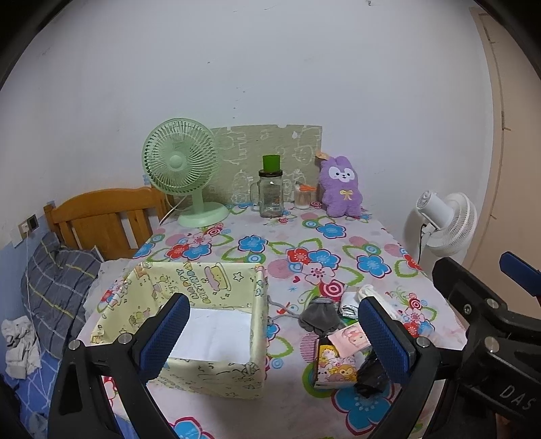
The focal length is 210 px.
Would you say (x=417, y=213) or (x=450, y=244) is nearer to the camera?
(x=450, y=244)

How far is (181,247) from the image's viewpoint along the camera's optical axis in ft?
1.657

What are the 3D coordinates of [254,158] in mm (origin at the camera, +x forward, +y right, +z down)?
(690, -65, -272)

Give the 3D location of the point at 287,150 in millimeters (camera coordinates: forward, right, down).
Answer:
(681, 51, -298)

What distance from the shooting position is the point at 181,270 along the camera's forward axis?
27.6 cm

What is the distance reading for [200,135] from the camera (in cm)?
45.0

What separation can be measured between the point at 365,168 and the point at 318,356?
2.303 ft

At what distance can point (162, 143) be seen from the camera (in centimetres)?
43.5

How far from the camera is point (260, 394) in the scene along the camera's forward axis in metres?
0.182

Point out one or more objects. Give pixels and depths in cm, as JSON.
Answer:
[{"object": "yellow fabric bin", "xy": [216, 371], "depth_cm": 14.6}]

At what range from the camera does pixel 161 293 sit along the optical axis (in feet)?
0.973

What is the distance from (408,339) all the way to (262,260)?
391 mm

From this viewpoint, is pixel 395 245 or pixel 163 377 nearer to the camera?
pixel 163 377

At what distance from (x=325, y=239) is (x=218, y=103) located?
56.5 cm

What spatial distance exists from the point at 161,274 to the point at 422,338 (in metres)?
0.318

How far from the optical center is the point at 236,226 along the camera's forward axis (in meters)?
0.598

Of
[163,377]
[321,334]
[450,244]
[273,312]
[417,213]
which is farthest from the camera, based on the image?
[417,213]

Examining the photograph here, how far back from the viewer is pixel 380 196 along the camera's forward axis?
76.5 cm
